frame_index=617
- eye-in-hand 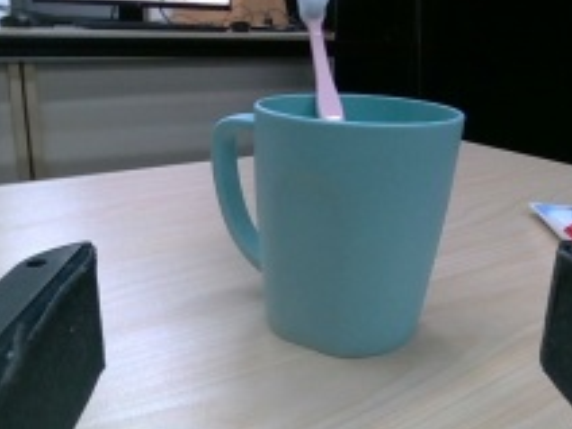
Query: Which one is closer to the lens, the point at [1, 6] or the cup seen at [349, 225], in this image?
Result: the cup seen at [349, 225]
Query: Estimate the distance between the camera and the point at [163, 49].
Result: 1.12 metres
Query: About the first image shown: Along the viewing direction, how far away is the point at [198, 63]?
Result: 1.60 metres
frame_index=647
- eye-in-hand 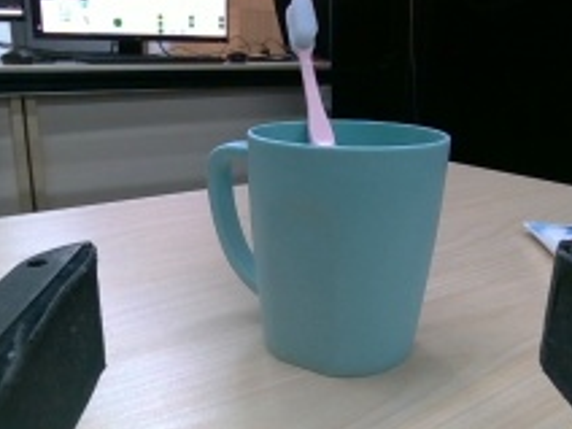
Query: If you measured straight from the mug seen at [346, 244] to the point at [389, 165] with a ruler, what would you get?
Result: 0.03 metres
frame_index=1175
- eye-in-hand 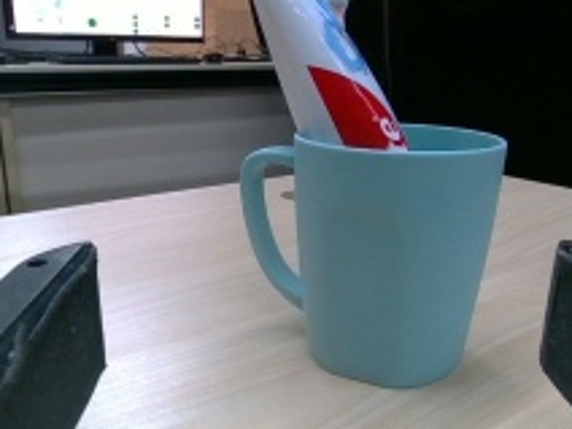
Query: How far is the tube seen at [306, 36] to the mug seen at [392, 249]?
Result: 0.09 metres
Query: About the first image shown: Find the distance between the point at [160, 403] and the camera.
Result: 0.21 metres
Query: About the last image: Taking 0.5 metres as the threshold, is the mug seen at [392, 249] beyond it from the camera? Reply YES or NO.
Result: NO
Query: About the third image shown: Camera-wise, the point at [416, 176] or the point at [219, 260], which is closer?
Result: the point at [416, 176]
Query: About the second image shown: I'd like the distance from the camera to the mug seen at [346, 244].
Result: 0.23 metres
